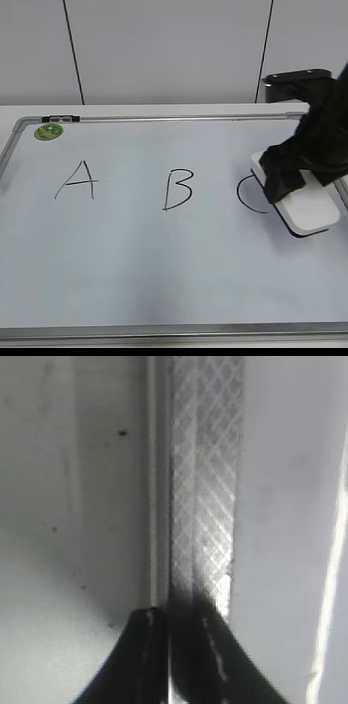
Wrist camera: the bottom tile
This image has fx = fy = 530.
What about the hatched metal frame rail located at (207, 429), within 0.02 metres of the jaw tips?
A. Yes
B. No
B

